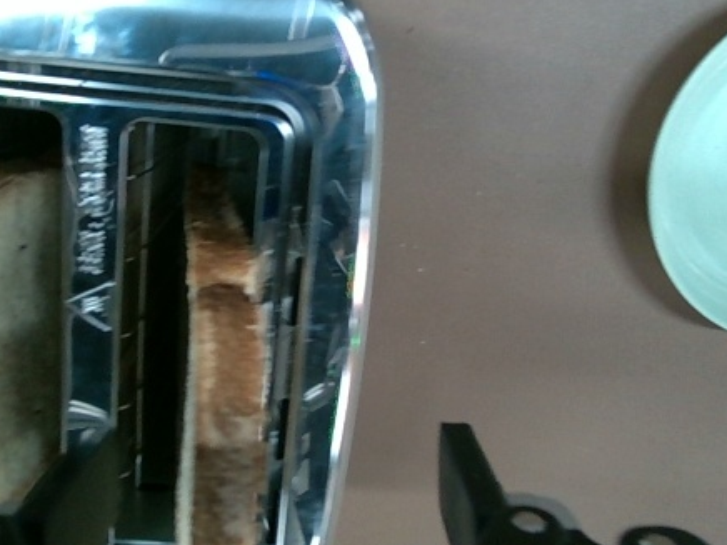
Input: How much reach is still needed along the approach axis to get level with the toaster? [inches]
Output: 0.2 inches.
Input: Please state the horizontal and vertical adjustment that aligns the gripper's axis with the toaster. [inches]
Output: 1.5 inches to the left, 4.1 inches up.
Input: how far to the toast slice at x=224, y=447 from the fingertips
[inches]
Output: 1.0 inches.
